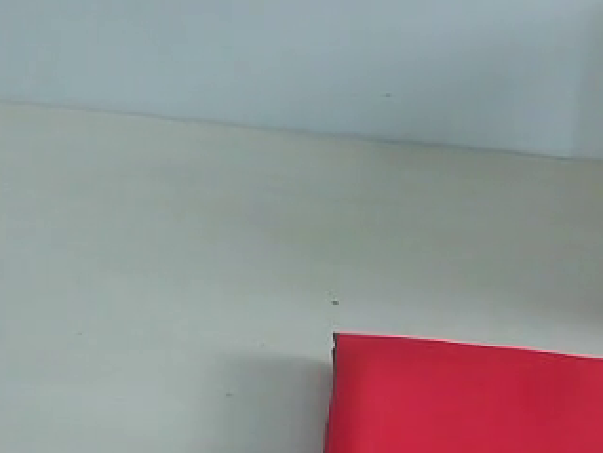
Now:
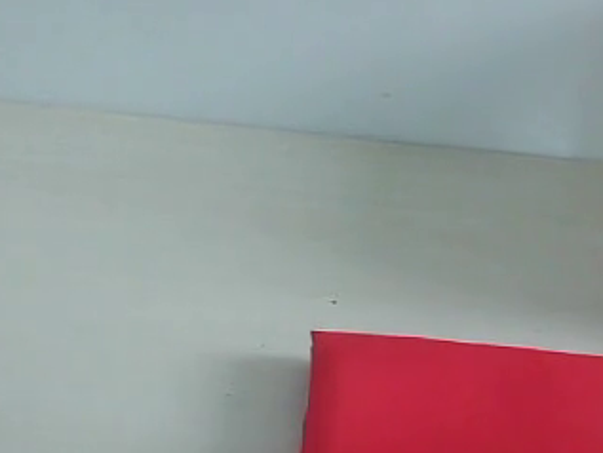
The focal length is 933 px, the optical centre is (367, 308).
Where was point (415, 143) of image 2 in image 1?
[415, 143]
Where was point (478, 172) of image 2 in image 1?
[478, 172]
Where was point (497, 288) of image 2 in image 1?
[497, 288]
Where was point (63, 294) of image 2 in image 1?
[63, 294]
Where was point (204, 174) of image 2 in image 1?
[204, 174]
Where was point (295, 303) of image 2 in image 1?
[300, 305]
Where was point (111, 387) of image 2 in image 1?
[111, 387]
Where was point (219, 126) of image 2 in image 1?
[219, 126]
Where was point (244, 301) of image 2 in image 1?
[244, 301]
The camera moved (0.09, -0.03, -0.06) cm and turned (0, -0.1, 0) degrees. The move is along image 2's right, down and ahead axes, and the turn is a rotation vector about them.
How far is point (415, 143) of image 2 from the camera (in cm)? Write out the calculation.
In image 1: (415, 143)
Lens distortion: small
Corrected for the turn = (415, 143) rotated by (0, 0.1, 0) degrees = (417, 143)
Disparity in x = 417 - 415 = 2 px, too small to triangulate
Depth ≈ 68.1 cm
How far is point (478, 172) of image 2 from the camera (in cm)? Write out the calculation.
In image 1: (478, 172)
Lens distortion: small
Corrected for the turn = (478, 172) rotated by (0, 0.1, 0) degrees = (480, 172)
Disparity in x = 480 - 478 = 2 px, too small to triangulate
Depth ≈ 64.8 cm
